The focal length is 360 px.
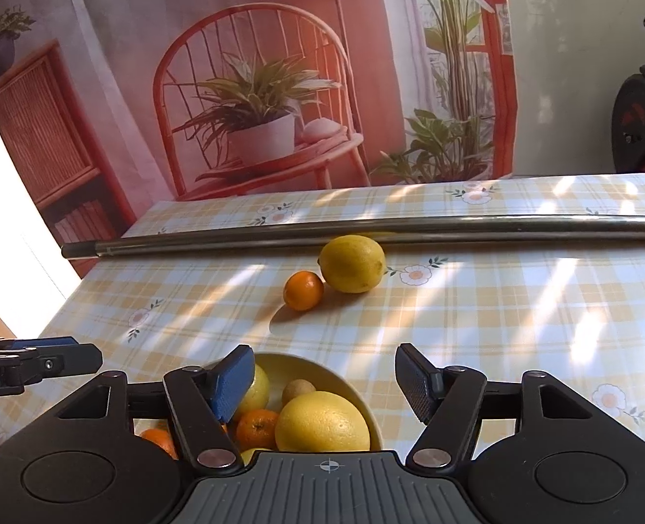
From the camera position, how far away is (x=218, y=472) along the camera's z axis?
0.052m

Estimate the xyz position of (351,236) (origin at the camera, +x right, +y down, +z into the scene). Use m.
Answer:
(0.028, -0.024, 0.343)

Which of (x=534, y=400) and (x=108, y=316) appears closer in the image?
(x=534, y=400)

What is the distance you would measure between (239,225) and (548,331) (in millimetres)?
421

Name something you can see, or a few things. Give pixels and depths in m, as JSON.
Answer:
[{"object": "pole", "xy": [391, 229], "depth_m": 0.387}, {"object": "full bowl", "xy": [342, 381], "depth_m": 0.248}]

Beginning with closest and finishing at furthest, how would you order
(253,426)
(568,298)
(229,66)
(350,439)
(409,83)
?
(350,439) < (253,426) < (568,298) < (229,66) < (409,83)

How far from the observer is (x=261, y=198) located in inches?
23.16

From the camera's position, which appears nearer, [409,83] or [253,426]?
[253,426]

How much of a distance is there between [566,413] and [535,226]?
12.61 inches

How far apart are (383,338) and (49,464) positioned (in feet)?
0.933

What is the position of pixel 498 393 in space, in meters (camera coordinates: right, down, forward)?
(0.047, 0.035, 0.085)

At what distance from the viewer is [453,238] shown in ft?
1.205

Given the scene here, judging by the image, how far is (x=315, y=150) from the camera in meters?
0.779

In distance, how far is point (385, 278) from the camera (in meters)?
0.364

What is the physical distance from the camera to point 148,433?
0.765 ft

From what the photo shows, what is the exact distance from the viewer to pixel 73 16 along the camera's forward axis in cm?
44.5

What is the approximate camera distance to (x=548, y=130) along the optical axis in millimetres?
1190

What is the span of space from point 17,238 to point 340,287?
1.242 metres
